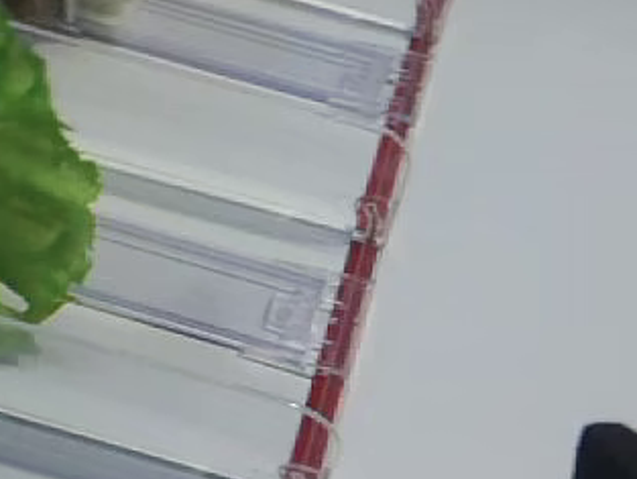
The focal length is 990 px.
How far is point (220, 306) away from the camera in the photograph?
0.336 meters

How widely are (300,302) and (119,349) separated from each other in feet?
0.210

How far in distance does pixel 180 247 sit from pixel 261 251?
0.029 meters

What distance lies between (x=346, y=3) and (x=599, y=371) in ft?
0.641

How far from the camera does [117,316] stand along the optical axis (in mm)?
327

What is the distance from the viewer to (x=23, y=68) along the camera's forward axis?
0.264 metres

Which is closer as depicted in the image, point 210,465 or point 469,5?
point 210,465

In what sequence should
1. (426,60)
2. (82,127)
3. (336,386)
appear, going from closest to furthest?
(336,386)
(82,127)
(426,60)

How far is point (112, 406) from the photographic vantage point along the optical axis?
308 millimetres

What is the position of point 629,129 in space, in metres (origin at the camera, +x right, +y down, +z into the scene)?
(0.129, -0.045, 0.420)

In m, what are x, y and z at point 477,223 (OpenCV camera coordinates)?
(0.060, -0.006, 0.377)

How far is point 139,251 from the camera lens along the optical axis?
0.344 m

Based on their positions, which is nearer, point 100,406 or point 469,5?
point 100,406

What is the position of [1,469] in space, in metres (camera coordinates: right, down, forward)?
(-0.094, 0.068, 0.290)

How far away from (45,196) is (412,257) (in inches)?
5.61

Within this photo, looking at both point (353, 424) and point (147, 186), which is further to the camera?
point (147, 186)

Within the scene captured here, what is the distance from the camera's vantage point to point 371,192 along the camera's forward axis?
0.377 m

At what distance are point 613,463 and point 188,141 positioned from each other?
290 mm

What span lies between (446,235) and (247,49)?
11.7cm

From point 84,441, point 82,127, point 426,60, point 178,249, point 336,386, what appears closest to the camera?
point 84,441

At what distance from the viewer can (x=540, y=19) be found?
1.486 ft

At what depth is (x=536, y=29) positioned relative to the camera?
0.449 m

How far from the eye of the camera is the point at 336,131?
394 millimetres
